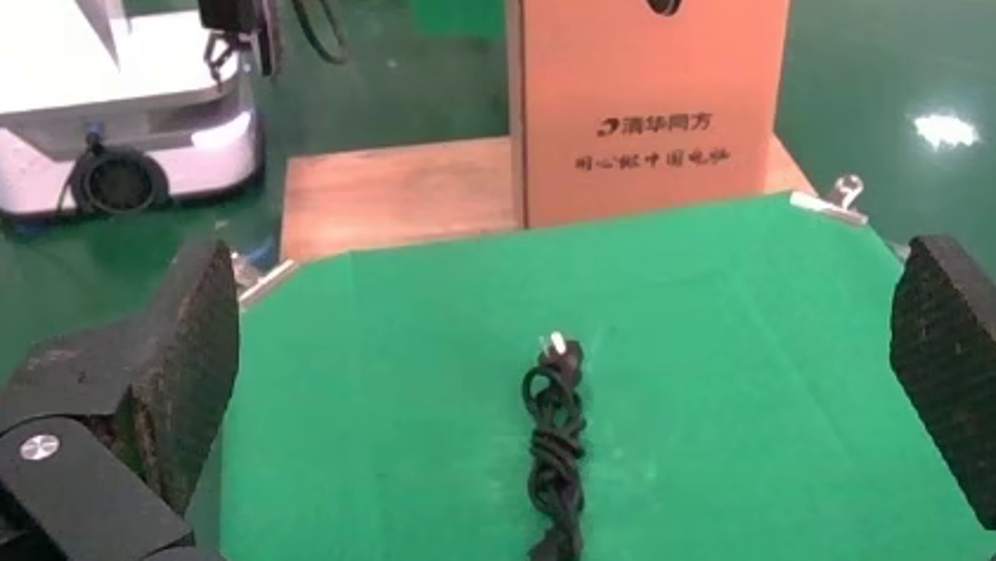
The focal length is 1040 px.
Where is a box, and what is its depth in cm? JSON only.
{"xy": [642, 88], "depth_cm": 159.4}
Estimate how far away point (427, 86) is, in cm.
276.9
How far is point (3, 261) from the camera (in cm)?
226.3
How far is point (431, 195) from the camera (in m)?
2.21
